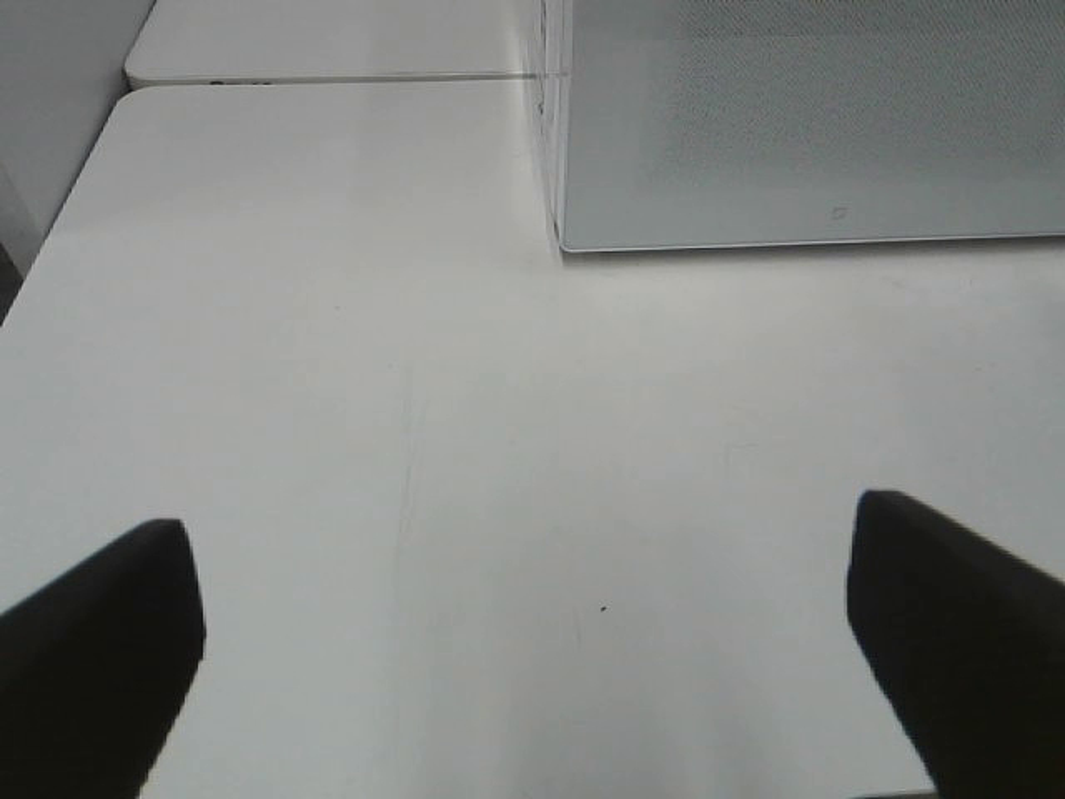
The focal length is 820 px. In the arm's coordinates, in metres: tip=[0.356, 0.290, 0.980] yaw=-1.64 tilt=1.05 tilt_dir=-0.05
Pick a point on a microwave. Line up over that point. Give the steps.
Microwave: pixel (704, 124)
Where the gripper would land: below the picture
Offset right in the picture ≈ 0.098 m
Offset up in the picture ≈ 0.344 m
Picture right, in the arm's axes = (cos(yaw), sin(yaw)) = (cos(-1.64), sin(-1.64)) = (-0.069, -0.998)
Picture up, in the arm's axes = (-sin(yaw), cos(yaw)) = (0.998, -0.069)
Move = offset right × picture right + offset up × picture up = 0.098 × (-0.069, -0.998) + 0.344 × (0.998, -0.069) = (0.337, -0.122) m
Target = tip + move = (0.356, 0.290) + (0.337, -0.122) = (0.693, 0.168) m
Length of the move = √(0.337² + (-0.122)²) = 0.358 m
Lined up before the move (within 0.02 m)? 0.358 ≥ 0.02, so no
